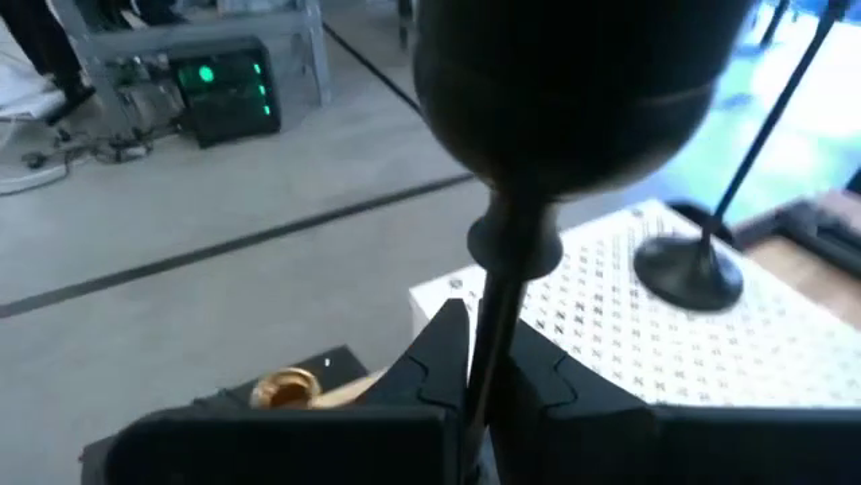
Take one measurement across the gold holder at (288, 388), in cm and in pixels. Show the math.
True size ~ 3.5 cm
Opposite edges: (252, 389), (318, 387)
Size in pixels = sqrt((318 - 252)**2 + (389 - 387)**2) = 66 px
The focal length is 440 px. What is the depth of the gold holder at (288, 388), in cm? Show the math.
Depth = focal length * true size / size in pixels = 440 * 3.5 / 66 = 23.3 cm
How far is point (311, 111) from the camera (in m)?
2.811
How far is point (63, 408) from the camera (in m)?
1.249
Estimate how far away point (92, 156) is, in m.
2.316
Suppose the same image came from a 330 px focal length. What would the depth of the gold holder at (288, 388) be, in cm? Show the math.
Depth = focal length * true size / size in pixels = 330 * 3.5 / 66 = 17.5 cm
